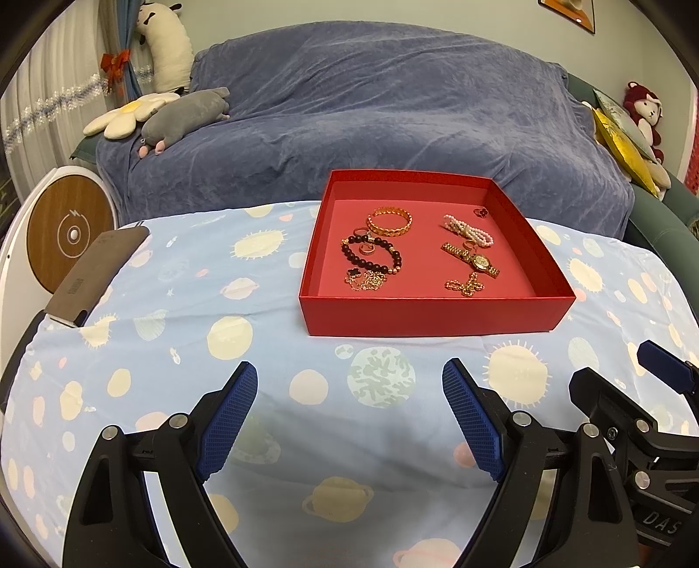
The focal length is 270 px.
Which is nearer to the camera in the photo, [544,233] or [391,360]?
[391,360]

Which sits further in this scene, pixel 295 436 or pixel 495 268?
pixel 495 268

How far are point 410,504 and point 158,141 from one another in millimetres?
1231

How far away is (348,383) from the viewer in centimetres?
19.6

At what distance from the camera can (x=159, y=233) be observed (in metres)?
0.349

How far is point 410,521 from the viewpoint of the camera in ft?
0.409

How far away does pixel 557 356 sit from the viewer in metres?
0.199

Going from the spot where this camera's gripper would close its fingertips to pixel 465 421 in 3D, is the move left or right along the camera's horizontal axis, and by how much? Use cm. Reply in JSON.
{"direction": "right", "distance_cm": 4.0}

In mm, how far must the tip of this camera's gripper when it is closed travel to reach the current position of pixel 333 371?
78

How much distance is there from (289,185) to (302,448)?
0.752m

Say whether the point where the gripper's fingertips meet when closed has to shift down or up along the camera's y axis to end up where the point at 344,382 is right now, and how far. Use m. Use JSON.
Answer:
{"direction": "down", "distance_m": 0.032}

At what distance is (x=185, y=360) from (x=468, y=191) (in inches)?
16.38

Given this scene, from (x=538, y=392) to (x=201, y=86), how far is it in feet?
5.591

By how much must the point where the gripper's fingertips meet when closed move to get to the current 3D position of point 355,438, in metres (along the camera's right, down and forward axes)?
(0.003, 0.064, 0.038)

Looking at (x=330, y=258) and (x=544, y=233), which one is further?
(x=544, y=233)

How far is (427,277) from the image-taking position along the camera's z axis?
0.893ft

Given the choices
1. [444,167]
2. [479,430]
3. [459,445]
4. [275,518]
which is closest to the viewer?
[479,430]

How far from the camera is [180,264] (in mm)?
295

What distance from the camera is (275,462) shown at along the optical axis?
154 mm

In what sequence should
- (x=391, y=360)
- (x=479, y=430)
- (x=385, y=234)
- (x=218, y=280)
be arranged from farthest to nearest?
(x=385, y=234)
(x=218, y=280)
(x=391, y=360)
(x=479, y=430)

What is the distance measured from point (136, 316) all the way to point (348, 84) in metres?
1.092

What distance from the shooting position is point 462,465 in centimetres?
14.8

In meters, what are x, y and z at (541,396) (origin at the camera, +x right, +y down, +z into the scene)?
(0.161, 0.087, 0.175)

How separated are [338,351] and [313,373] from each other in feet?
0.092

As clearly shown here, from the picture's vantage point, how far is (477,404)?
0.076 meters

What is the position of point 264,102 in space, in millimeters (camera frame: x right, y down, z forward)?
(-381, -845, 933)

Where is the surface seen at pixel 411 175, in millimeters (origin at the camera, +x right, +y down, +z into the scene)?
(85, -166, 350)
